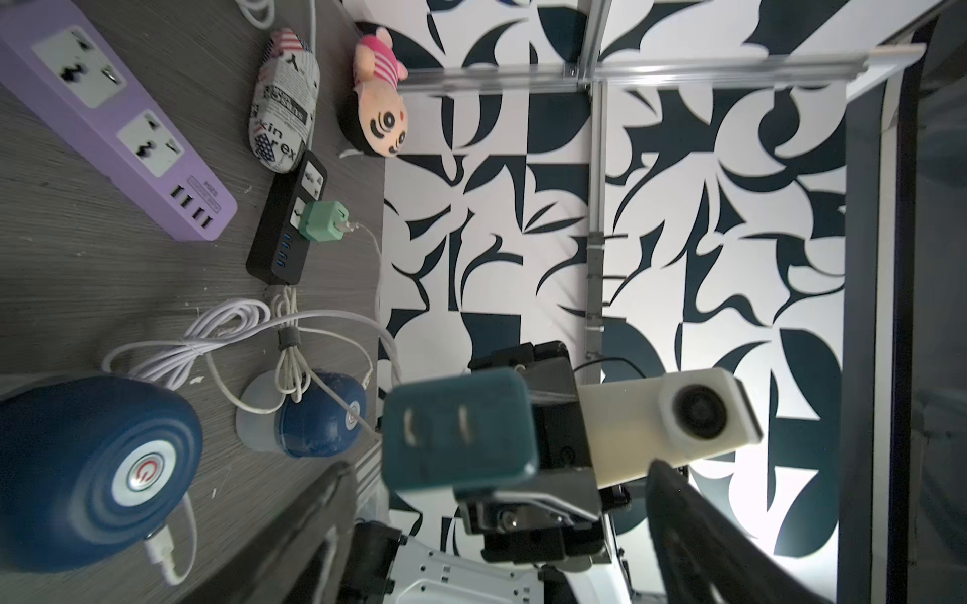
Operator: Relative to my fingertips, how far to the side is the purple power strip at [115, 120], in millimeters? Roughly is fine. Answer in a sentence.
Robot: The sideways correction needed to align the end effector with the purple power strip at [115, 120] is 253 mm to the left.
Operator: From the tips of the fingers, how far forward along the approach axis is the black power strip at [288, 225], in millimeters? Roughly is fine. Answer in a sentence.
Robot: Along where the gripper points, the separation between its tips and the black power strip at [288, 225] is 319 mm.
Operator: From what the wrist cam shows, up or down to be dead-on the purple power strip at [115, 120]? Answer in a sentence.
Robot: As shown by the wrist cam, the gripper reaches the purple power strip at [115, 120] in aim by moving up.
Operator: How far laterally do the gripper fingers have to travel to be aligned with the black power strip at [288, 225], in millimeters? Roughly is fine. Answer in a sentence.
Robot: With respect to the gripper tips, the lateral displacement of the black power strip at [288, 225] is 237 mm to the left.
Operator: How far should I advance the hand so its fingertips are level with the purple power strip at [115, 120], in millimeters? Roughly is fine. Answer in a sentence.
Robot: Looking down the gripper's axis, the fingertips are behind the purple power strip at [115, 120] by 187 mm.
